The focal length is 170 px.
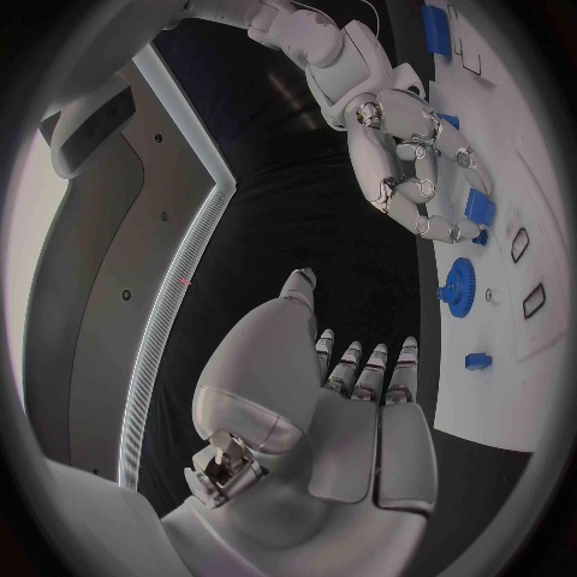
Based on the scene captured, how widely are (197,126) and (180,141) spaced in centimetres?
19.6

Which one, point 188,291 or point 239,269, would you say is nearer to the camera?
point 239,269

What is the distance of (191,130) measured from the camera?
3.686ft

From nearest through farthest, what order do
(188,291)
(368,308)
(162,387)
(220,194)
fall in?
(368,308), (162,387), (188,291), (220,194)

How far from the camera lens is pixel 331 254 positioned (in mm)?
790

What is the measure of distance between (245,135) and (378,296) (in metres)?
1.569

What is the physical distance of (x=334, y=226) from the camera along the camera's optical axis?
85.2 cm

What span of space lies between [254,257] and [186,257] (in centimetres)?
74.4

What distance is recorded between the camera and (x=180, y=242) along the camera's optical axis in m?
1.252

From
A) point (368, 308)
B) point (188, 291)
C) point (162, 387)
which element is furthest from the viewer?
point (188, 291)

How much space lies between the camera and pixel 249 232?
1.188 metres

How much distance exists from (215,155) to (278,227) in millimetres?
1112

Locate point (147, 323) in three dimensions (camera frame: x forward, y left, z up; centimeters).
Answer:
(101.7, 116.3, -22.2)

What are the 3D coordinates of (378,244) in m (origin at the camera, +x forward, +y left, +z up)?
(0.695, -0.400, 0.167)

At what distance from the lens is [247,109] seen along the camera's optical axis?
3.483 feet

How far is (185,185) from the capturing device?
123.6 centimetres

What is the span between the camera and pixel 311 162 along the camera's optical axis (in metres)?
1.257

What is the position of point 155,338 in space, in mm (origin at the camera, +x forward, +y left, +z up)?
(1050, 1105, -318)

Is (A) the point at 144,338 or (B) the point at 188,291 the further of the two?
(B) the point at 188,291

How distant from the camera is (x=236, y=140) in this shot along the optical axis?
132.6cm

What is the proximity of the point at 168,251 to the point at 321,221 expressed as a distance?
4.087 feet

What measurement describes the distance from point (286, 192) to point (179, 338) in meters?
1.225

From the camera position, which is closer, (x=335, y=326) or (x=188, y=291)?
(x=335, y=326)
